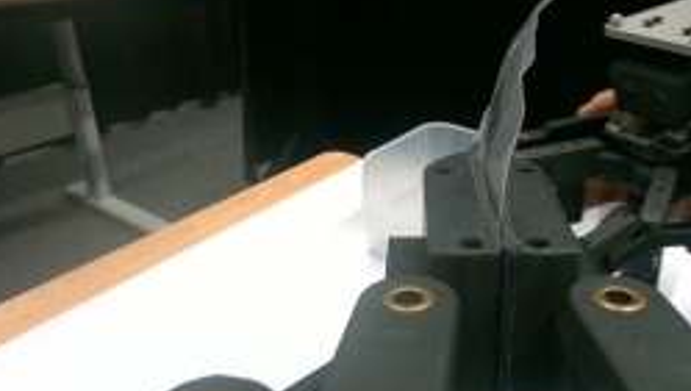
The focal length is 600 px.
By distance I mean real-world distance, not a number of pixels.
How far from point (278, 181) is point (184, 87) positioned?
2131 mm

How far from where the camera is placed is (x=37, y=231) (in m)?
1.863

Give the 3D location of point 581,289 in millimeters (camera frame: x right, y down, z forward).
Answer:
(31, 12, 76)

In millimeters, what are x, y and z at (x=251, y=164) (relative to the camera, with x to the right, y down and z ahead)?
(-249, -81, 1714)

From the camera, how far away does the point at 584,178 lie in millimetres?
302

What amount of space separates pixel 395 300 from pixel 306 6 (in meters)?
1.380

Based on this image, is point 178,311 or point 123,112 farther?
point 123,112

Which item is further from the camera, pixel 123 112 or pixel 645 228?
pixel 123 112

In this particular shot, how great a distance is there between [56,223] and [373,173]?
161.0 centimetres

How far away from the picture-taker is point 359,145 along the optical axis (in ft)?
4.883

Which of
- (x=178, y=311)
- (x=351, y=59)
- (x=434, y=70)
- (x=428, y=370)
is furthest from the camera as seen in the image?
(x=351, y=59)

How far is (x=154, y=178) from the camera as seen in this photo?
217.0 cm

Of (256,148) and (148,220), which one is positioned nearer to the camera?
(256,148)

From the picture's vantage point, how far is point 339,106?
148.9cm

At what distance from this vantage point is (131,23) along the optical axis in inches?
97.47

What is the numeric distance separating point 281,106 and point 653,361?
1.601 m

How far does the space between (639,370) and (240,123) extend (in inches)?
105.45

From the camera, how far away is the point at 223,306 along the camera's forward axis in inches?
19.83

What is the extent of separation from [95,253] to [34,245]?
179 mm

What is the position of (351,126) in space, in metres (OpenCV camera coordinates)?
(0.019, -0.167, 1.487)

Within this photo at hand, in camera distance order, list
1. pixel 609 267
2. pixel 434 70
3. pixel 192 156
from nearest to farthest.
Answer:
pixel 609 267 < pixel 434 70 < pixel 192 156

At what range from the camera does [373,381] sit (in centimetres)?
6.2

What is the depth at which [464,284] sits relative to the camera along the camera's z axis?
83 mm
